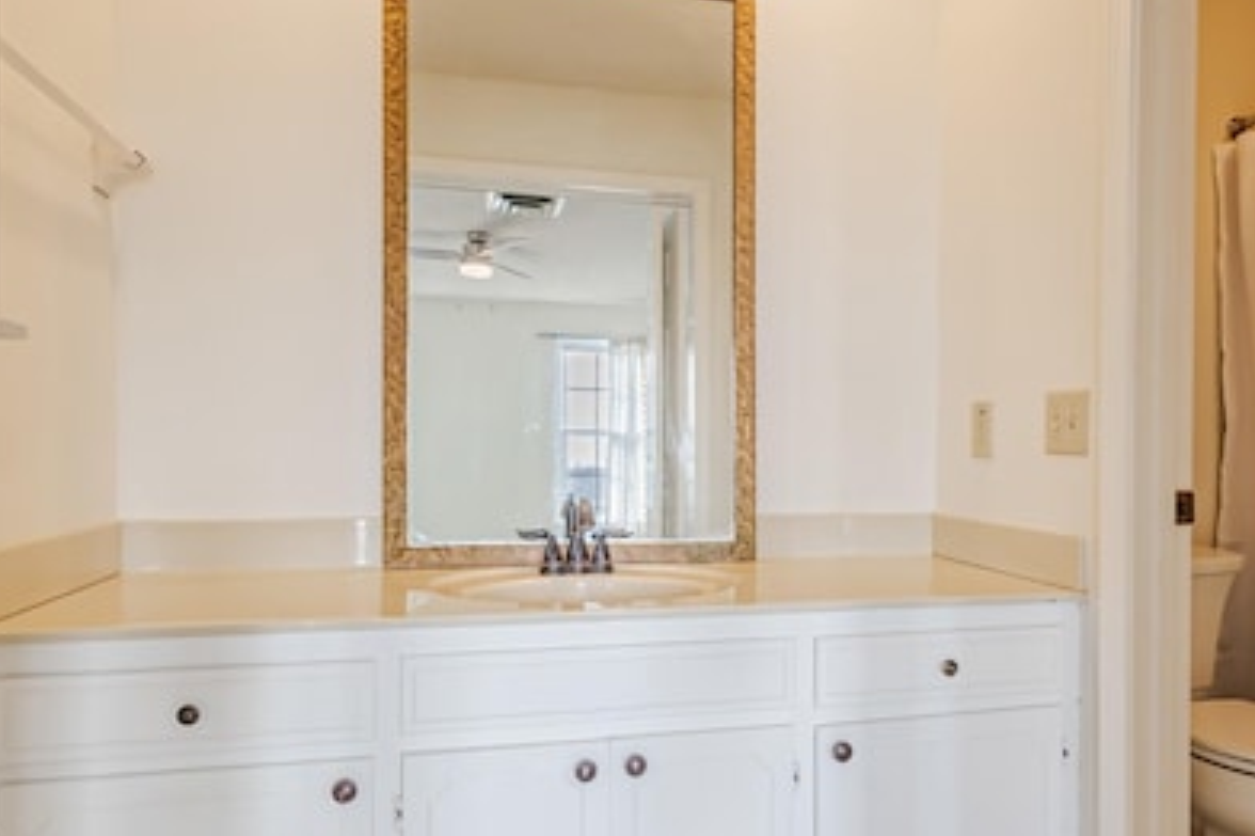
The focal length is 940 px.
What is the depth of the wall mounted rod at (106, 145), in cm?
168.6
